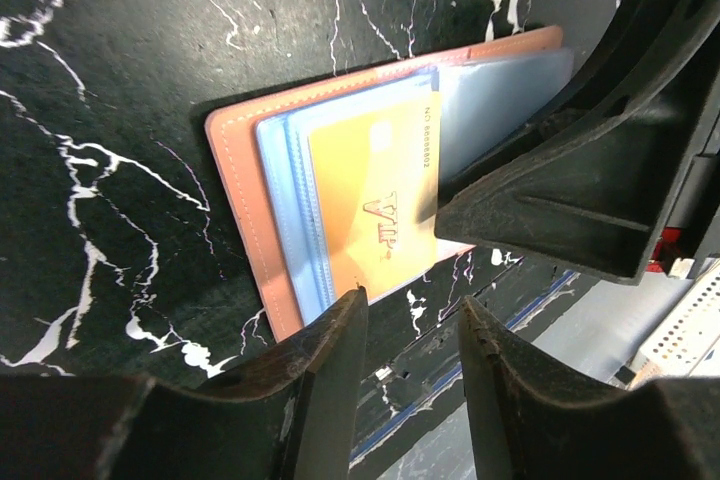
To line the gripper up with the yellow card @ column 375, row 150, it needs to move 1.2 centimetres left.
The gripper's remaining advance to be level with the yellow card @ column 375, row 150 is 4.1 centimetres.
